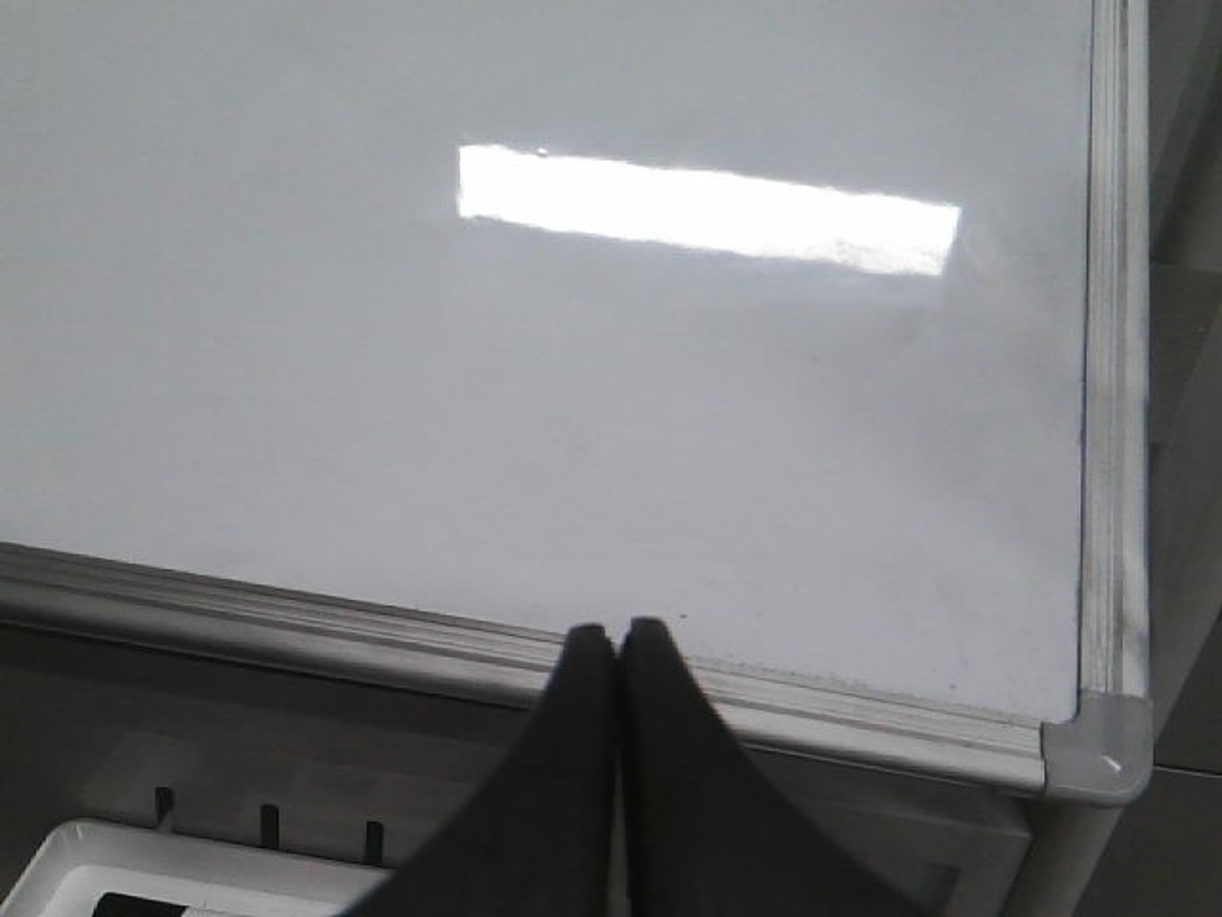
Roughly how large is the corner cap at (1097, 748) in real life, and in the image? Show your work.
Actual size ≈ 3.1 cm
Edge pixels: (1097, 692), (1097, 805)
Apparent size = 805 - 692 = 113 px
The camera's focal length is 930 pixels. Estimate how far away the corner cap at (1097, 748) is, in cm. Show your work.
Depth = focal length × actual size / apparent size = 930 × 3.1 / 113 = 25.5 cm
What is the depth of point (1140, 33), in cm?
33.3
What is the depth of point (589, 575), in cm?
28.0
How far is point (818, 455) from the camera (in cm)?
29.2
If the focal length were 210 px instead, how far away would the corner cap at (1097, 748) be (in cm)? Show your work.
Depth = focal length × actual size / apparent size = 210 × 3.1 / 113 = 5.8 cm
